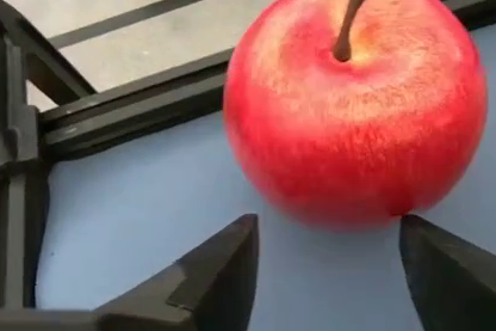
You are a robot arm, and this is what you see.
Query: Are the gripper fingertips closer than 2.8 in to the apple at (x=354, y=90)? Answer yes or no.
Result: Yes
